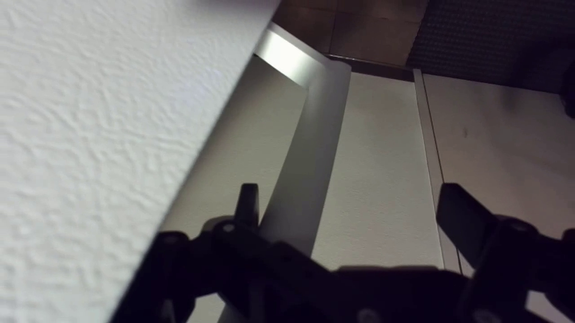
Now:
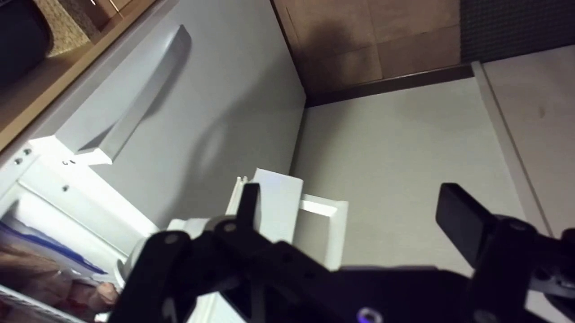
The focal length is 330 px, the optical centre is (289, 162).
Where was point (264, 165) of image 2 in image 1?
hidden
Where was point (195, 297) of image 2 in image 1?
on the gripper
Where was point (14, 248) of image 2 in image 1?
out of view
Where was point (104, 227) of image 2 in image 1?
out of view
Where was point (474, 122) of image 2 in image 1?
[407, 123]
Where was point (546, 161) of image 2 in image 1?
[464, 177]
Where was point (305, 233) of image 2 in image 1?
[201, 187]
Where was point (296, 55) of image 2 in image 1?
out of view
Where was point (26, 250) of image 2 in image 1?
out of view
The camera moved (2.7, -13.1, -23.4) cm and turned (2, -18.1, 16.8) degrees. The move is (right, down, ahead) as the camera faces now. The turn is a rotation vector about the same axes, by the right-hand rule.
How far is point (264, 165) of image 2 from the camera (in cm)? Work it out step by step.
Same point in image 1: hidden, so can't triangulate
Estimated depth ~ 118.3 cm
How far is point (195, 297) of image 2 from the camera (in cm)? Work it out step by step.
Same point in image 1: it moves with the camera, so can't triangulate
Estimated depth ~ 11.4 cm
